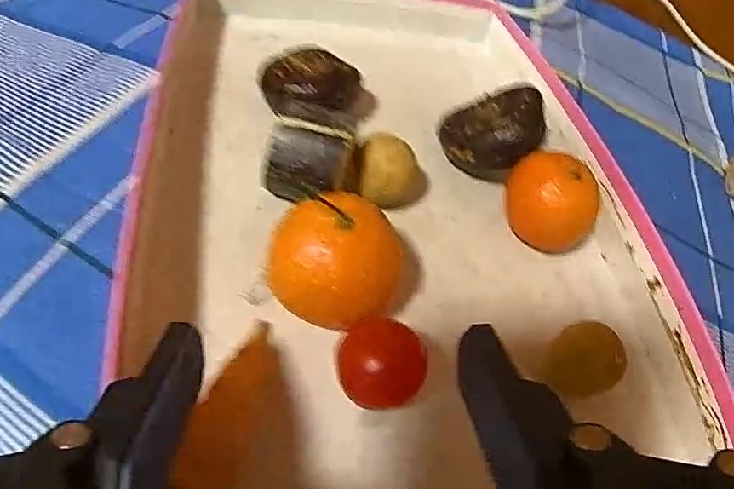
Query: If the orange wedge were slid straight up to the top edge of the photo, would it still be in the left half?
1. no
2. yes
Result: 2.
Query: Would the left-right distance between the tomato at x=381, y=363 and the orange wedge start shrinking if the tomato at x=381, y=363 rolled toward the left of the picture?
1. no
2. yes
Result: 2.
